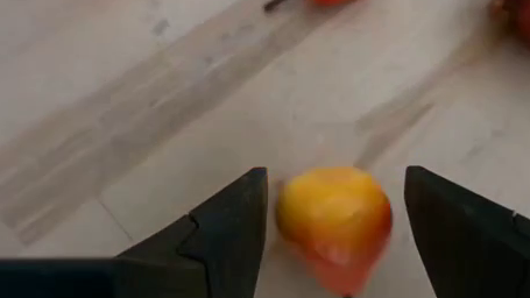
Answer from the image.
Question: From the wrist camera's point of view, how high or low is the small orange pear at 332,222 relative to the gripper's aim, in centimetres? Answer in JSON. Positive means down.
Answer: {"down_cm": 0.2}

